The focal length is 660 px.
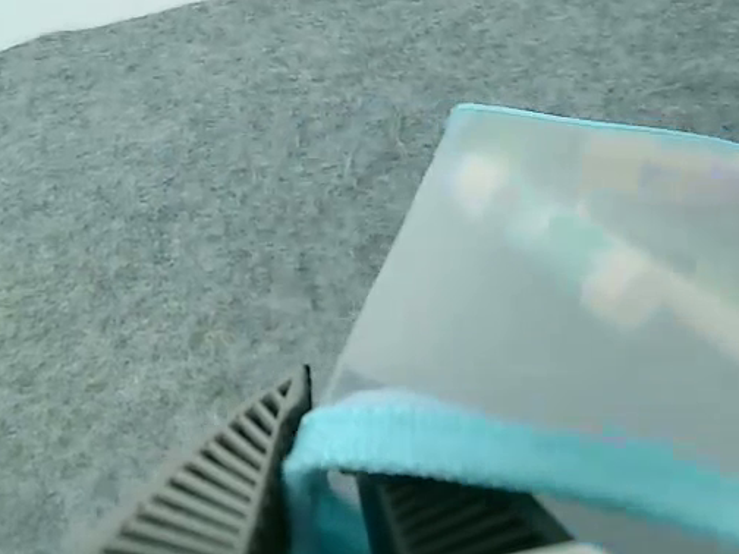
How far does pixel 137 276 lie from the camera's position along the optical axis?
278 mm

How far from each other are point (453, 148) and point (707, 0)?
0.175 metres

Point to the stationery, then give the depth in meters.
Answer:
(626, 280), 0.209 meters

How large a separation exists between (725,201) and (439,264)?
0.333ft

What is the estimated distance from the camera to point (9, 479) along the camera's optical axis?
0.750 ft

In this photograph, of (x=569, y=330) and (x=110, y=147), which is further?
(x=110, y=147)

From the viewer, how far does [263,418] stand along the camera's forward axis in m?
0.111

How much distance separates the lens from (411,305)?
227mm

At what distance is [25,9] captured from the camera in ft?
1.326

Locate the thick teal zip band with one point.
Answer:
[538,456]

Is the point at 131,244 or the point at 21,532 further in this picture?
the point at 131,244

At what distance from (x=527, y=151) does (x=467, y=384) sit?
9.9 cm

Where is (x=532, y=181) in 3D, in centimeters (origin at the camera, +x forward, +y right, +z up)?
(24.2, 6.0, 3.5)

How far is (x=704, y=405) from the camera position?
18.9 centimetres

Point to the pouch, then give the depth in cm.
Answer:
(582, 318), 20.8 cm

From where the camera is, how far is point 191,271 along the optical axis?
274 millimetres

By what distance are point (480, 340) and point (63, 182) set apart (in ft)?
0.732

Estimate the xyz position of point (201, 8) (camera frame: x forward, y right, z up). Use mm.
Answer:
(404, -101, 162)

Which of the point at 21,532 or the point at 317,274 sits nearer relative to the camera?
the point at 21,532

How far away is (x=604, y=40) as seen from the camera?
323 mm
